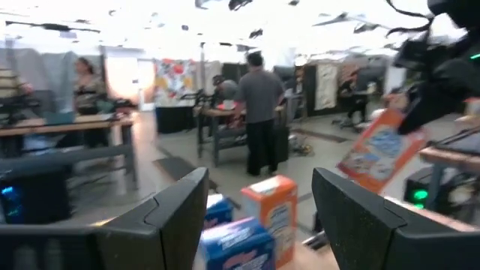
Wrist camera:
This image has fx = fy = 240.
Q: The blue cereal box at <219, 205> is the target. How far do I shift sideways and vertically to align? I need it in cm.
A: 3.7 centimeters to the left, 12.1 centimeters down
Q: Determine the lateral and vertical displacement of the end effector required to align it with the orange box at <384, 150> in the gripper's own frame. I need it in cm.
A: 20.8 centimeters to the right, 9.0 centimeters down
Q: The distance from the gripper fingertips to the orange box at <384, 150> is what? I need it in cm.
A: 33.5 centimeters
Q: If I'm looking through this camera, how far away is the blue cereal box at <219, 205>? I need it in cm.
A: 29.1 centimeters
